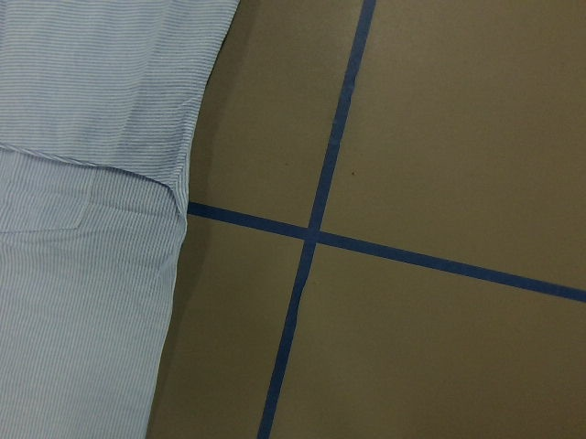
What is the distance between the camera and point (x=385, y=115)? 0.344 metres
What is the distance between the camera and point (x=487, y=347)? 0.358 metres
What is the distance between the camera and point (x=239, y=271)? 0.341 metres
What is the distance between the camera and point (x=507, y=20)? 0.348 metres
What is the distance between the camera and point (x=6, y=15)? 0.321 metres
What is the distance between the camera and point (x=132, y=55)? 0.326 metres
